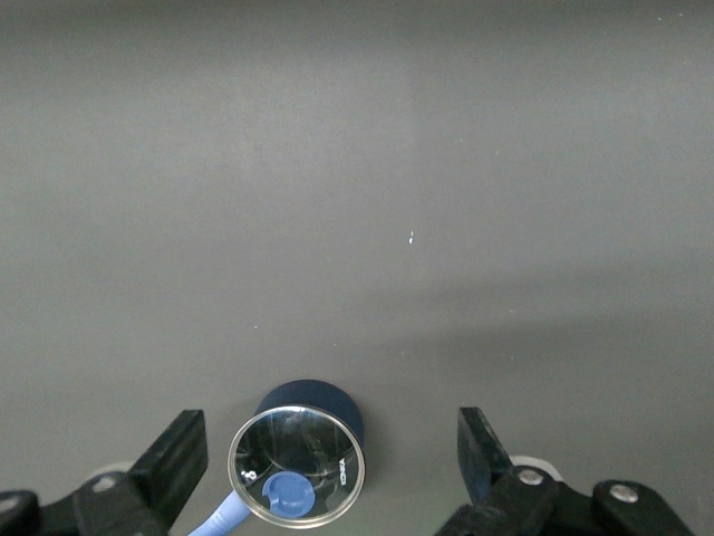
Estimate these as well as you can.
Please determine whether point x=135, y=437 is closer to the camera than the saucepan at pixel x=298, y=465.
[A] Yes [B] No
B

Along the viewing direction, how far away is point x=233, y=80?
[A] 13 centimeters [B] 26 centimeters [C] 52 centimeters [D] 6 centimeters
C

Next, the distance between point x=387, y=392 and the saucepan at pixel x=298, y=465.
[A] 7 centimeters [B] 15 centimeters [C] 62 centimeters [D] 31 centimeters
B

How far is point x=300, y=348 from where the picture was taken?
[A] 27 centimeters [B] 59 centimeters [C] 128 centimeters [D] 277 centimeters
B

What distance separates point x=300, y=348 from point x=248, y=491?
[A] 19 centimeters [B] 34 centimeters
A

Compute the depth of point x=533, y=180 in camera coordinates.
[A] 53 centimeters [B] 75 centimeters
A

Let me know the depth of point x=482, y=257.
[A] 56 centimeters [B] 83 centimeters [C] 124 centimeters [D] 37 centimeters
A

